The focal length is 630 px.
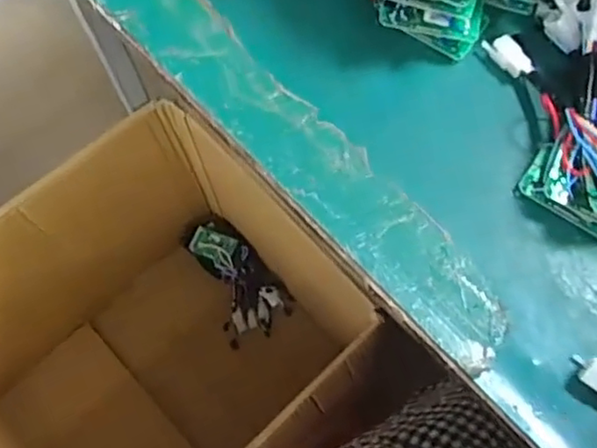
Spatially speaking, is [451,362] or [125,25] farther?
[125,25]

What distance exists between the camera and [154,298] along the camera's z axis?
1242 mm

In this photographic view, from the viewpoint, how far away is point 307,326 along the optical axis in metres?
1.192

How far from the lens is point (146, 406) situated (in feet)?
3.766

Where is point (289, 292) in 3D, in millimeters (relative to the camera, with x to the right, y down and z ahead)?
(-17, 129, 1185)

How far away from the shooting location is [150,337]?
1235 millimetres

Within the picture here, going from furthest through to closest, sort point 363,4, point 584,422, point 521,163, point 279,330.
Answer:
point 279,330 → point 363,4 → point 521,163 → point 584,422

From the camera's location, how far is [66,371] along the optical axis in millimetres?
1171

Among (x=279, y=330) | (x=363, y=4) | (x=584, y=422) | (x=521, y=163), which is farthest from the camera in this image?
(x=279, y=330)

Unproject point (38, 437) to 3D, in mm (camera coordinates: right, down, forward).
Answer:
(-460, 378, 1134)

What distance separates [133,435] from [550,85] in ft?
3.103

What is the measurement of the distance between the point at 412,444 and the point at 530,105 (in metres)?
0.306

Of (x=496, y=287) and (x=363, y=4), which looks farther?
(x=363, y=4)

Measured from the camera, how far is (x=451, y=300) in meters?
0.426

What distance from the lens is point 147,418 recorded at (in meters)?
1.138

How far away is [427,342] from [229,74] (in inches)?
10.04

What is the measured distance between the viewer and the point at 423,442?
560 millimetres

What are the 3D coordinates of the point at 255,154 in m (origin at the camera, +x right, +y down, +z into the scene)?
(-0.032, -0.052, 0.472)

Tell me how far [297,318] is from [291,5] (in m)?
0.746

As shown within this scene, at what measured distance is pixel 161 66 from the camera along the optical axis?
503 millimetres

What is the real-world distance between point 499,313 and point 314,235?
5.46 inches

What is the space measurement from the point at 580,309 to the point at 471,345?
0.081 m

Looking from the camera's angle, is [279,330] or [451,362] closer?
[451,362]
